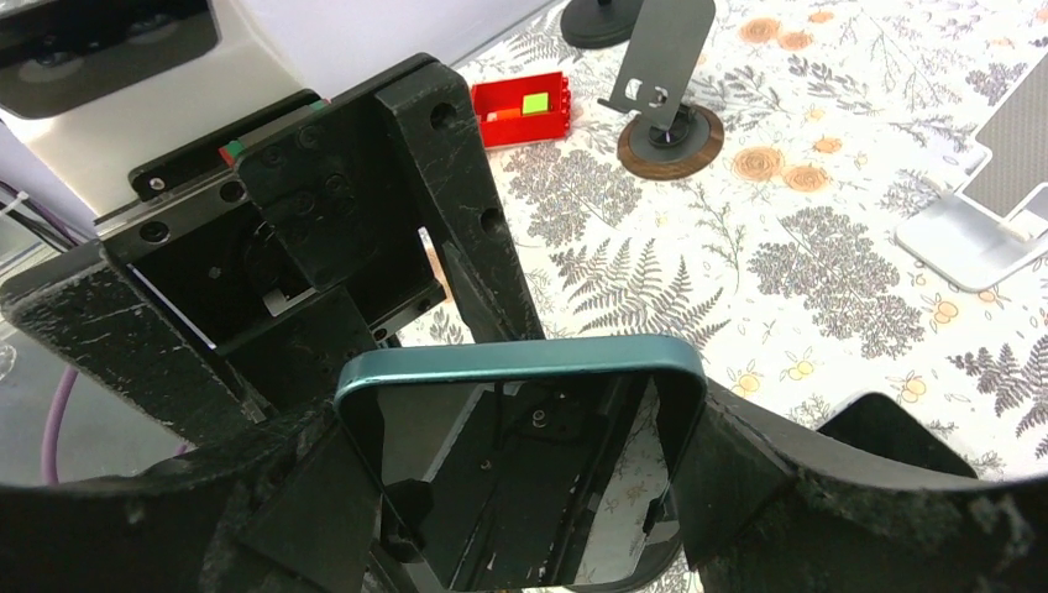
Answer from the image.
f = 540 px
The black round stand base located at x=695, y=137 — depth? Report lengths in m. 0.469 m
